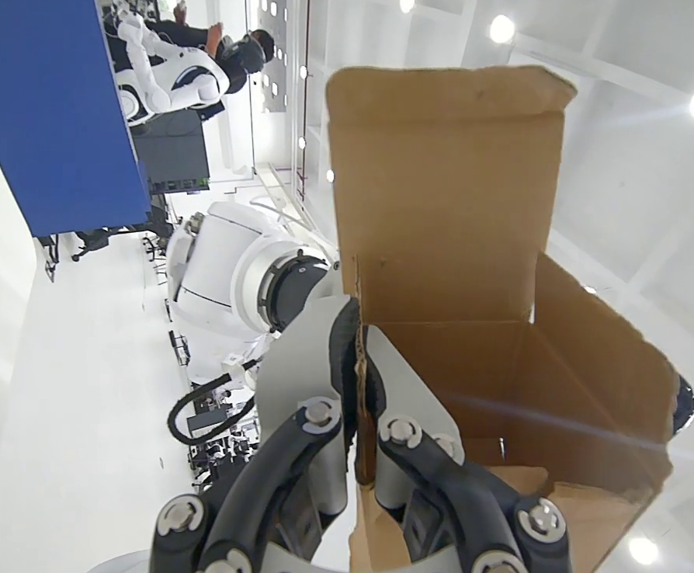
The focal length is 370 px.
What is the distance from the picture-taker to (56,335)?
8.127 feet

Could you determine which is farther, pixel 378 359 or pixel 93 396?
pixel 93 396

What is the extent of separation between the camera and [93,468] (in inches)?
96.49

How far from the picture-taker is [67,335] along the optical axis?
8.636 feet

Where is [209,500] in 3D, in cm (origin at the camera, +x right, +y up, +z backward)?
(-2.9, -4.5, -7.4)

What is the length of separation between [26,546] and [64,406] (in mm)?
963

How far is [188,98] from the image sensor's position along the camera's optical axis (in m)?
2.066

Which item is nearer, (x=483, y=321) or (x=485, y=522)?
(x=485, y=522)

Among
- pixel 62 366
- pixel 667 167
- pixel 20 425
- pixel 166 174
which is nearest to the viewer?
pixel 20 425

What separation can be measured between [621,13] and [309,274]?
453.7cm

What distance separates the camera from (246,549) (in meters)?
0.058

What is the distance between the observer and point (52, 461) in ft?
6.576

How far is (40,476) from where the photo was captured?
1849 millimetres

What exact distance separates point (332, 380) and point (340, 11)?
7.781 m

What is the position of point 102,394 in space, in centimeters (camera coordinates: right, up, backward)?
(-202.9, -88.8, -299.8)

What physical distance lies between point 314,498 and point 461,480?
0.115 feet

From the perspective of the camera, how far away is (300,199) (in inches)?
298.86
